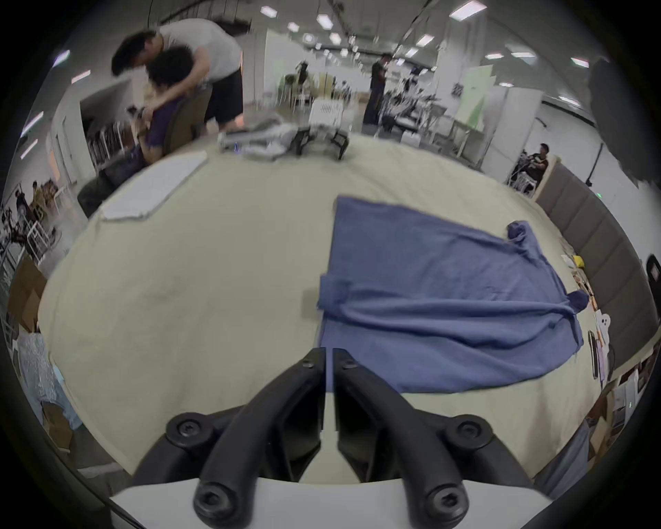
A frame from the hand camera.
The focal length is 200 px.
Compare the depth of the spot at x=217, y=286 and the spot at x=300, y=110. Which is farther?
spot at x=300, y=110

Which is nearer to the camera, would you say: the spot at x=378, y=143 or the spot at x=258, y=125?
spot at x=258, y=125

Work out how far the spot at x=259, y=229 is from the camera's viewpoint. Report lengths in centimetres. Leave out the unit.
24.5

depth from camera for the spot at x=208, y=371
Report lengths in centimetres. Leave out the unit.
12.8

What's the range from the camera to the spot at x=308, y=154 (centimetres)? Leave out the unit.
46.5

